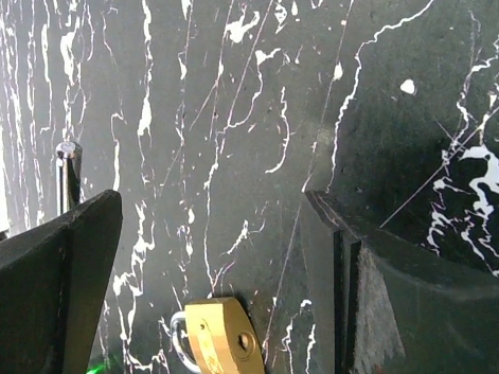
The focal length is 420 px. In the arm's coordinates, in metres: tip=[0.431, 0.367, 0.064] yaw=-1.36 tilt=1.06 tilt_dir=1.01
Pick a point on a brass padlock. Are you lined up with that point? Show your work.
Brass padlock: pixel (224, 341)
Going straight down, the gripper lands at: (290, 176)
Gap right in the image: about -0.025 m
Gap up in the image: about -0.089 m
Image right, in the arm's axes = (cos(yaw), sin(yaw)) = (cos(-1.36), sin(-1.36)) = (0.209, -0.978)
Image up, in the arm's axes = (-sin(yaw), cos(yaw)) = (0.978, 0.209)
Move = gap right * image right + gap up * image up = -0.025 * (0.209, -0.978) + (-0.089) * (0.978, 0.209) = (-0.092, 0.006) m
New position = tip + move = (0.431, 0.367) + (-0.092, 0.006) = (0.339, 0.373) m
Distance to move = sqrt((-0.092)^2 + 0.006^2) = 0.092 m
Lined up (within 0.02 m)? 0.092 >= 0.02, so no
